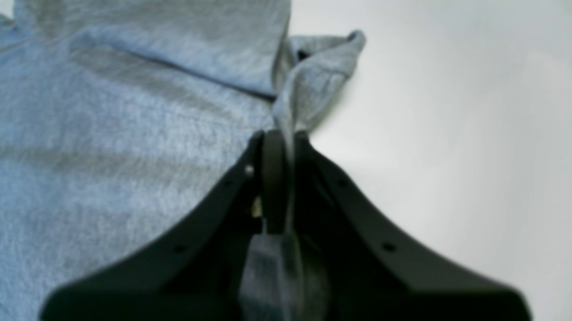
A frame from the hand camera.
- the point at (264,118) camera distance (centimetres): 12.7
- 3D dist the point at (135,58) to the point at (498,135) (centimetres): 21.2
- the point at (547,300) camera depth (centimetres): 12.3
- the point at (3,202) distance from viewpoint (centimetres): 13.0
